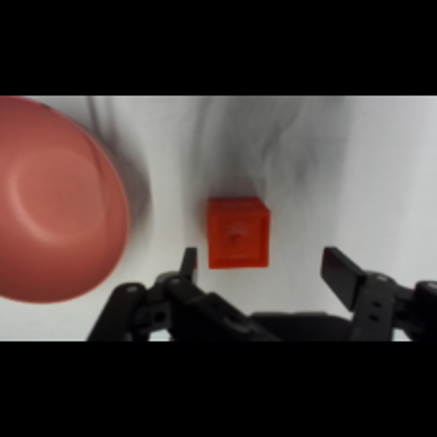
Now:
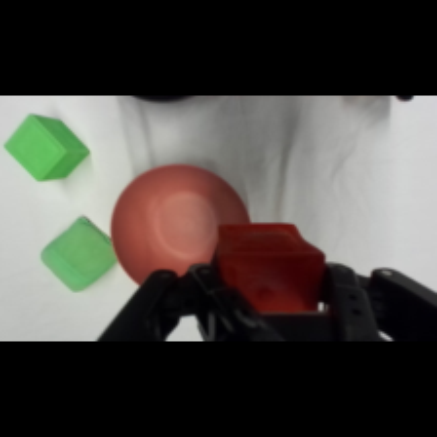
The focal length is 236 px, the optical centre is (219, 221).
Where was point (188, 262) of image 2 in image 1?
[63, 247]
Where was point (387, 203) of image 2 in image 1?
[332, 196]
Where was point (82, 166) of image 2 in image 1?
out of view
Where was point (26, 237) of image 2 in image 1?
out of view
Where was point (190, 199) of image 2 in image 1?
[64, 159]
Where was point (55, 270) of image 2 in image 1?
out of view
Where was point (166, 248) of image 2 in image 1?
[31, 226]
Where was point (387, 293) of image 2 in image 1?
on the gripper
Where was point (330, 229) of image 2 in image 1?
hidden
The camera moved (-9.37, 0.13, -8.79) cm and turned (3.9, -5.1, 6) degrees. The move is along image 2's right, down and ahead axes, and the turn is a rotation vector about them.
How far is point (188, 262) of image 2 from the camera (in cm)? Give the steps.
Same point in image 1: (63, 247)
Lens distortion: small
With the camera's turn undone = (63, 247) rotated by (-3.9, 5.1, -6) degrees = (94, 276)
Parallax in x = 94 - 188 = -94 px
Pixels from centre = 94 - 219 = -125 px
Depth = (focal length · move right - pixels from centre · move ahead) / parallax = (236 · (-9.37) - (-125) · (-8.79)) / (-94) = (-2211.32 - 1098.75) / (-94) = -3310.07 / (-94) = 35.2 cm
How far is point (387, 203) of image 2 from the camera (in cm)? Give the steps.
Same point in image 1: (332, 196)
Lens distortion: small
With the camera's turn undone = (332, 196) rotated by (-3.9, 5.1, -6) degrees = (356, 198)
Parallax in x = 356 - 387 = -31 px
Pixels from centre = 356 - 219 = 137 px
Depth = (focal length · move right - pixels from centre · move ahead) / parallax = (236 · (-9.37) - 137 · (-8.79)) / (-31) = (-2211.32 - (-1204.23)) / (-31) = -1007.09 / (-31) = 32.5 cm
